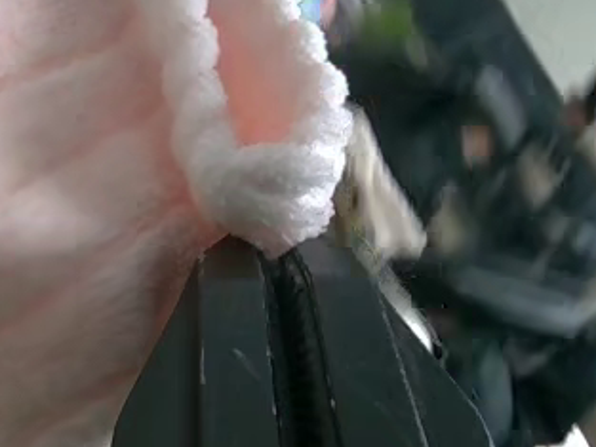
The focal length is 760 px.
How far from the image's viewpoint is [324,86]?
98 mm

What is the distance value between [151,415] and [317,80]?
52mm

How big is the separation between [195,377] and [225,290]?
0.011m

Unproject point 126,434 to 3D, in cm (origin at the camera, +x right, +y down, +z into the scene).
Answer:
(-1.4, 1.8, 6.3)

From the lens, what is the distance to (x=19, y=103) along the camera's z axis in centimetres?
10.4

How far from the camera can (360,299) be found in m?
0.076

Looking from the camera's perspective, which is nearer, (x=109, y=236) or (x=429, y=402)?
(x=429, y=402)

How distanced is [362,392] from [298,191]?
26 mm

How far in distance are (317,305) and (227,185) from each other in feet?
0.061

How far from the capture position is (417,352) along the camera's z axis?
0.072 metres

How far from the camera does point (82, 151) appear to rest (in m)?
0.101

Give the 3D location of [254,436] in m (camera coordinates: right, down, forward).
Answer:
(-0.004, 0.017, 0.062)

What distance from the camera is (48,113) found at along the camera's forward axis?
104 mm

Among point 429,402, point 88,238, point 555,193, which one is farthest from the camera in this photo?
point 555,193

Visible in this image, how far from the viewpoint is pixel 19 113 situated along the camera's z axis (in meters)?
0.103

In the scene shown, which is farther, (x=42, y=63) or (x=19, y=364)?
(x=42, y=63)

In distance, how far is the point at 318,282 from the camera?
7.7cm

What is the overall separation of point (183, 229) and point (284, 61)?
0.090 ft

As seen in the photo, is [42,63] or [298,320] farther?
[42,63]

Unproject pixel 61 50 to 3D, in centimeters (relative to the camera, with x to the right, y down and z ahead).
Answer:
(-3.6, -2.7, 11.0)

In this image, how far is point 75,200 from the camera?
95 millimetres

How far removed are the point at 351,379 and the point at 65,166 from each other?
5.3 centimetres

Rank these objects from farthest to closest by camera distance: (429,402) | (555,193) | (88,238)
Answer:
(555,193)
(88,238)
(429,402)
